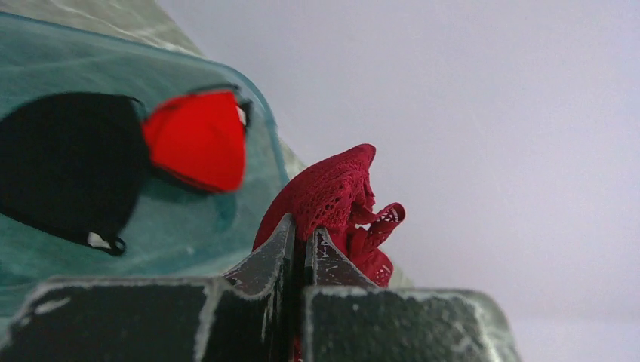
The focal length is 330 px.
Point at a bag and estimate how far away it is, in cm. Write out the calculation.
Location: (74, 151)
Edge pixels: (75, 93), (75, 242)
Size in the image = 242 - 93 = 149 px
Actual size ≈ 14.4 cm
Depth = focal length × actual size / size in the image = 330 × 14.4 / 149 = 31.9 cm
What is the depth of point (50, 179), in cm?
28.1
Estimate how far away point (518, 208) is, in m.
0.601
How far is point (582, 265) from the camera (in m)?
0.667
